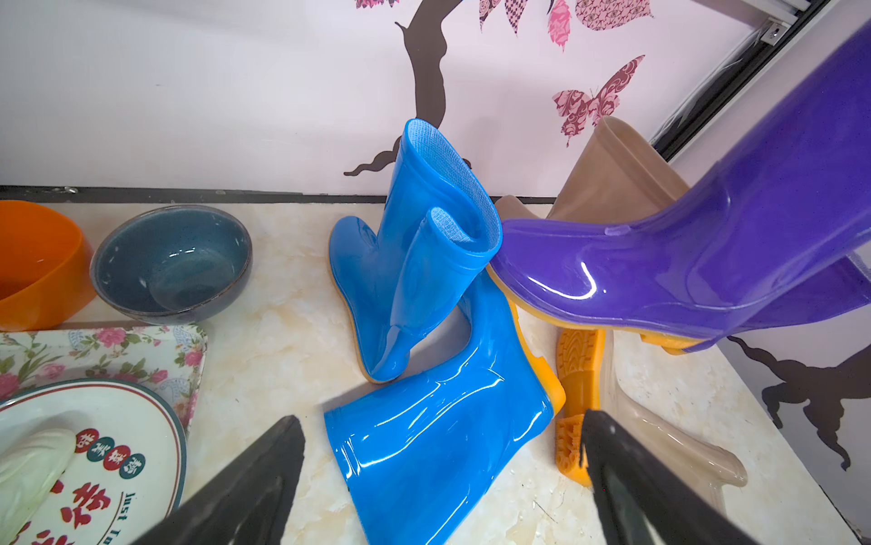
Query: If the robot turned its wrist camera as little as possible so that the plate at (116, 491) ended up dead centre, would it turn right or left?
Result: Left
Query: Swinging the camera right or left: which one points it more away from the plate at (116, 491)?
Result: Right
Query: Turn this picture through a full turn: is the floral tray at (155, 356) then on the right or left of it?
Result: Left
